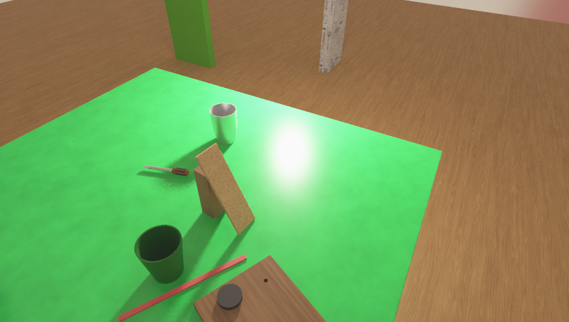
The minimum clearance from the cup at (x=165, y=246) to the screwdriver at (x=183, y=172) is 22.4 cm.
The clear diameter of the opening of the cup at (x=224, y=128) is 6.6 cm.
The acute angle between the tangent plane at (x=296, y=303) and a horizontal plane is 0 deg.
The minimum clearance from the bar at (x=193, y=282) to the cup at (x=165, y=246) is 1.6 cm.
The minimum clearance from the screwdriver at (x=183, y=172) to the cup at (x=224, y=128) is 13.0 cm.
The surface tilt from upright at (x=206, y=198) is 0 deg.
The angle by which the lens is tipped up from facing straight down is 50 deg.
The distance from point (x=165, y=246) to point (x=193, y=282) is 8.5 cm.
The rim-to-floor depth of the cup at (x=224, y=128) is 9.0 cm.
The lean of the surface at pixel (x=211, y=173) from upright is 28 deg.
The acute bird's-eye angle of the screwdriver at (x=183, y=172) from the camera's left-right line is 11 deg.
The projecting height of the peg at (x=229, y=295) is 0.9 cm.
